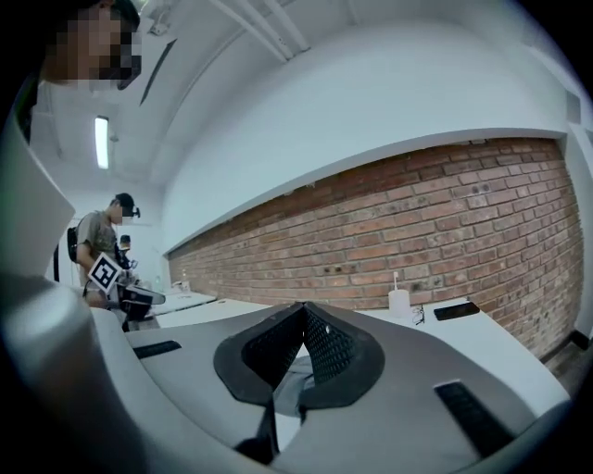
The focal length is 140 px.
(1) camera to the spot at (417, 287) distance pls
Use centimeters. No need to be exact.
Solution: Approximately 48 cm.
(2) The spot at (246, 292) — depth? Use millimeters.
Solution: I'd say 983 mm.
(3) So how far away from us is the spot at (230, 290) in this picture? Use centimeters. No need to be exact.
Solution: Somewhere near 109 cm.
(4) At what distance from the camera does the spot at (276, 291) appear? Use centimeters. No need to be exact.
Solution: 84 cm.
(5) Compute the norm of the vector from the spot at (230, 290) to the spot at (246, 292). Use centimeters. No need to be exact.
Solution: Close to 23 cm.
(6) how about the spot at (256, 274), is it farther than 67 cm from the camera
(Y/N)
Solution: Y
